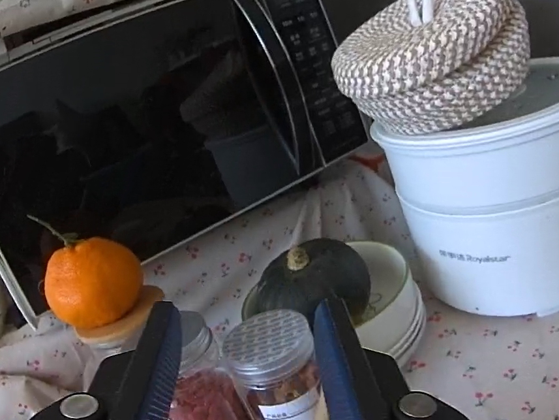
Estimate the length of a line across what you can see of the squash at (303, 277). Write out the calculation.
Physical span: about 9.2 cm
Opposite edges: (264, 271), (369, 288)
Span in pixels = sqrt((369 - 264)^2 + (288 - 271)^2) = 106 px
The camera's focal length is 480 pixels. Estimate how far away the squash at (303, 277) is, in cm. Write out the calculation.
Distance from the camera = focal length * physical span / span in pixels = 480 * 9.2 / 106 = 41.7 cm
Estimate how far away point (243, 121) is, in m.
0.546
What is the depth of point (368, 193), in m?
0.664
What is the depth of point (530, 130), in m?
0.295
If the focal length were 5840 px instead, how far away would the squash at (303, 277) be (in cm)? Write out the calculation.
Distance from the camera = focal length * physical span / span in pixels = 5840 * 9.2 / 106 = 506.9 cm
